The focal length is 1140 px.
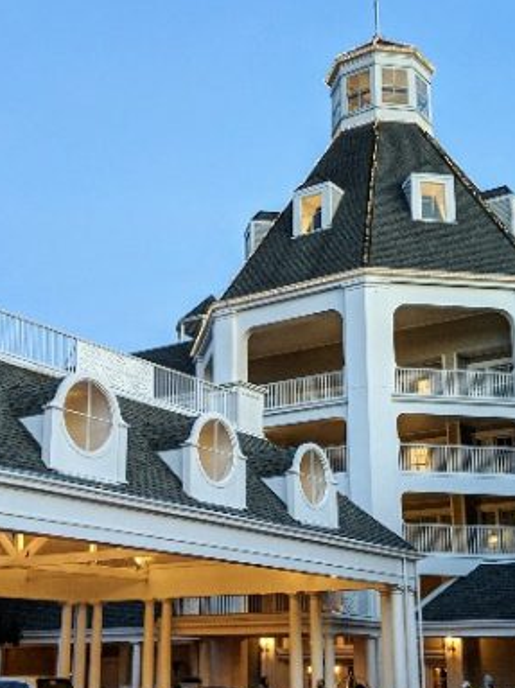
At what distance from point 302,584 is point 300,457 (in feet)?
13.7

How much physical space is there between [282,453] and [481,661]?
1507 centimetres

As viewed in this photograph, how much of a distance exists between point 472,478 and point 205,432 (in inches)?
741

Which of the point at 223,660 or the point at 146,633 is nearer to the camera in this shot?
the point at 146,633

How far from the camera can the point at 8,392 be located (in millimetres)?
19675

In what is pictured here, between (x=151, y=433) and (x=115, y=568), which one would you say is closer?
(x=151, y=433)

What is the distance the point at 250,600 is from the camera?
35.0 metres

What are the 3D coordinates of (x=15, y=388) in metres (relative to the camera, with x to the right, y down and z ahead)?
(-4.25, 0.79, 19.94)

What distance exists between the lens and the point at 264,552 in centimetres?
2293

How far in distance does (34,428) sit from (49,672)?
103 ft

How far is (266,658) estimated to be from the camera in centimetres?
3919

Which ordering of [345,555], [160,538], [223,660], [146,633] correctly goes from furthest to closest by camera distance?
[223,660], [146,633], [345,555], [160,538]

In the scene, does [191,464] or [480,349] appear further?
[480,349]

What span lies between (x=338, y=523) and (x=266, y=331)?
62.5 ft

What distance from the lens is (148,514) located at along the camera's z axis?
19.8 m

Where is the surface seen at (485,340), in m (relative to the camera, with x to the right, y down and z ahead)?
(8.66, -0.13, 43.74)

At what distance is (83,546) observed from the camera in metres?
23.3

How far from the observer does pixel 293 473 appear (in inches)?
995

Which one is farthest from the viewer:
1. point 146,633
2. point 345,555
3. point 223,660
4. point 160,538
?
point 223,660

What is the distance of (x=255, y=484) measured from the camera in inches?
990

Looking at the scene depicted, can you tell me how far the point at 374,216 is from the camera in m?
42.6

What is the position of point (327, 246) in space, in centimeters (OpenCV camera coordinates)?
(262, -363, 4293)

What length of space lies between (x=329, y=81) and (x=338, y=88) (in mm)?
952
